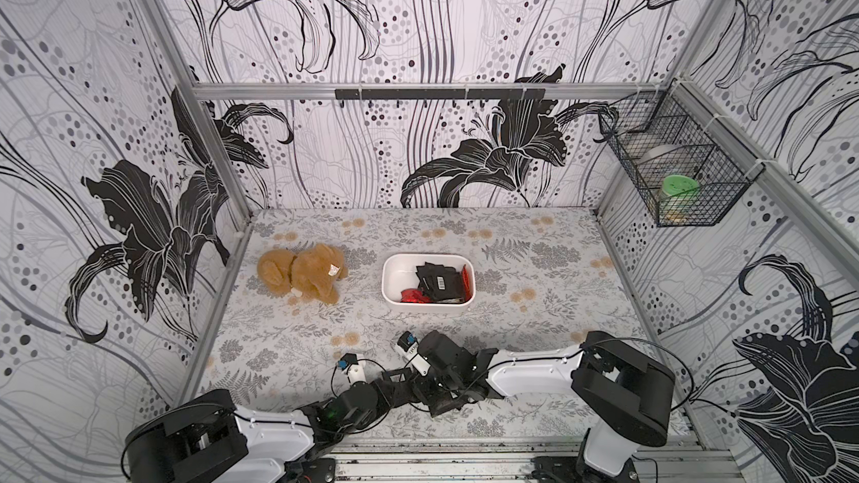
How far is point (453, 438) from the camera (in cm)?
81.5
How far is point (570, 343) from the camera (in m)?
0.940
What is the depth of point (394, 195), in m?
1.232
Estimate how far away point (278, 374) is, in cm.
90.1
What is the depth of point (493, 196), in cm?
123.7
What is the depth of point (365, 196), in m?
1.235
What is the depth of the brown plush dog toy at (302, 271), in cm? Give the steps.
Opposite edges: (296, 295), (307, 247)
Physical span ≈ 13.3 cm
Apparent span = √((307 − 296)² + (295 − 247)²) = 49 px
Focal length ≈ 370 px
Depth = focal length × physical span / apparent span = 370 × 13.3 / 49 = 100.4 cm
